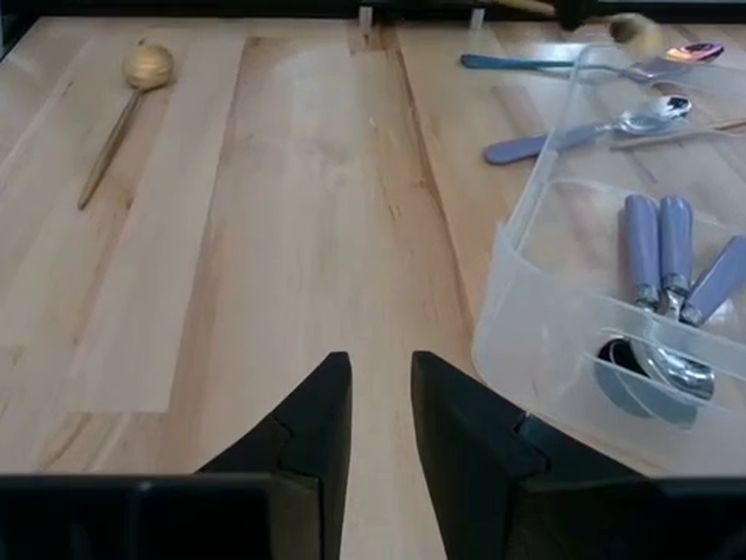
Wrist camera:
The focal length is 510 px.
For 'the gripper does not have the silver spoon at (x=645, y=122) on its ___ side' to be accurate in the camera view, which word goes in the blank, right or left?
a: left
b: right
a
Suppose a detector swapped the horizontal pixel positions of the silver spoon at (x=645, y=122) and the gold spoon at (x=148, y=64), with x growing rightward. Would the x-value it gives the gold spoon at (x=148, y=64) be too small or too large?
a: too small
b: too large
b
